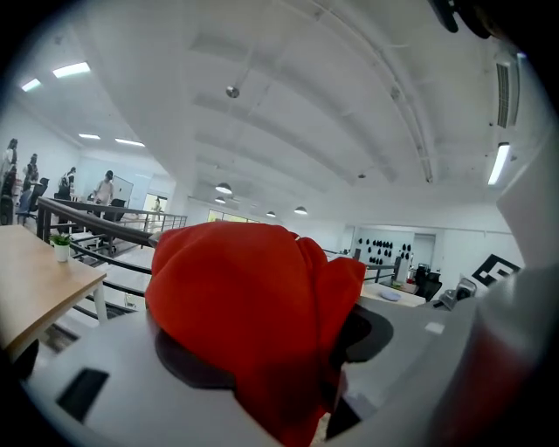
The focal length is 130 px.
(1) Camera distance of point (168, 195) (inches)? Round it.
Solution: 162 in
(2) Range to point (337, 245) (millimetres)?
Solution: 5421 mm
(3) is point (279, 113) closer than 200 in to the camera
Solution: yes
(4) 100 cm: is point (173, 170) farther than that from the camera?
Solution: yes
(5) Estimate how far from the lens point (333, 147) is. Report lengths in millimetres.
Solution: 3145 mm
